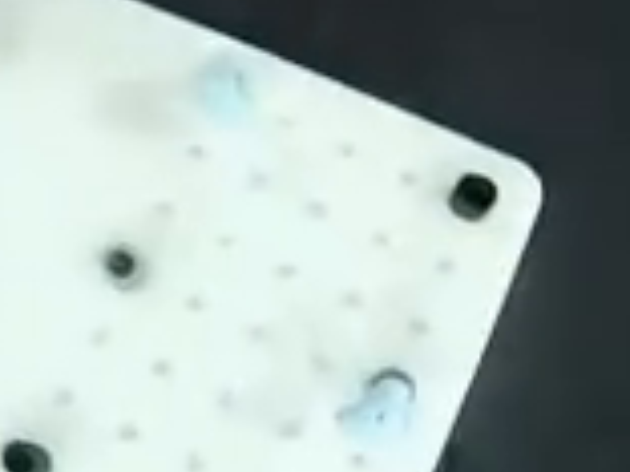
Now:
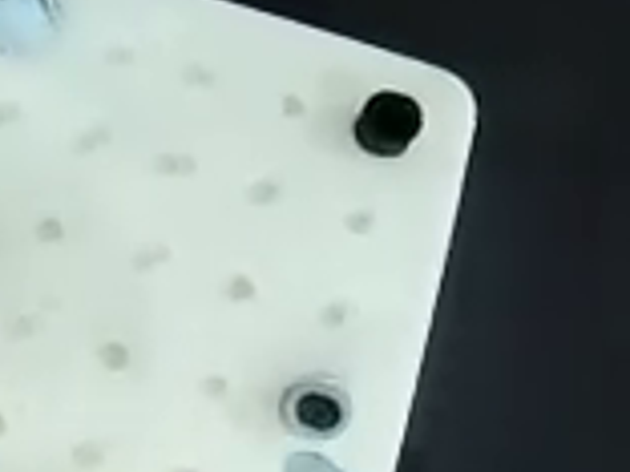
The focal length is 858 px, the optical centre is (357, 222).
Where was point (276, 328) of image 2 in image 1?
[374, 331]
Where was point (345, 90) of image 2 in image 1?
[446, 171]
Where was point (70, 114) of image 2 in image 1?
[248, 162]
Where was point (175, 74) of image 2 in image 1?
[326, 144]
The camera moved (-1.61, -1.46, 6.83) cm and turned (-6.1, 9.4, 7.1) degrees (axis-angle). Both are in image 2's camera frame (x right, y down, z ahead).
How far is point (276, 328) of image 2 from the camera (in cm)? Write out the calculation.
In image 1: (374, 331)
Lens distortion: small
Corrected for the turn = (374, 331) rotated by (6.1, -9.4, -7.1) degrees = (241, 245)
Disparity in y = 245 − 328 = -83 px
Pixels from centre = 245 − 222 = 23 px
Depth = (focal length × move down − pixels from centre × move ahead) / disparity = (858 × (-1.46) − 23 × 6.83) / (-83) = (-1252.68 − 157.09) / (-83) = -1409.77 / (-83) = 17.0 cm
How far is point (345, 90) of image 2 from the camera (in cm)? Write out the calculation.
In image 1: (446, 171)
Lens distortion: small
Corrected for the turn = (446, 171) rotated by (6.1, -9.4, -7.1) degrees = (293, 77)
Disparity in x = 293 − 345 = -52 px
Pixels from centre = 293 − 357 = -64 px
Depth = (focal length × move right − pixels from centre × move ahead) / disparity = (858 × (-1.61) − (-64) × 6.83) / (-52) = (-1381.38 − (-437.12)) / (-52) = -944.26 / (-52) = 18.2 cm
